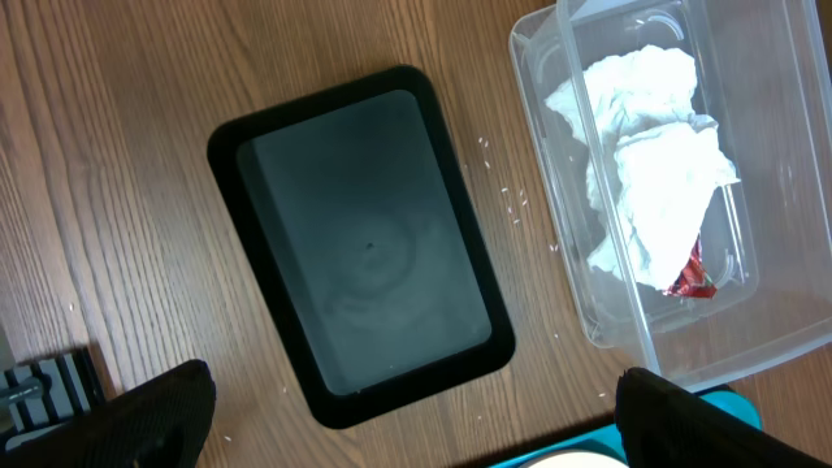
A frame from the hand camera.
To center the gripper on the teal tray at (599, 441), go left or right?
right

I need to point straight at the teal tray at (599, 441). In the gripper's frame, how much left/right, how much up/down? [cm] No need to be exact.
19 to the right and 31 down

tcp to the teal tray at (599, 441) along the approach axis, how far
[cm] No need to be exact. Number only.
22

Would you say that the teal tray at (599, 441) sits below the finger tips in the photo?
yes

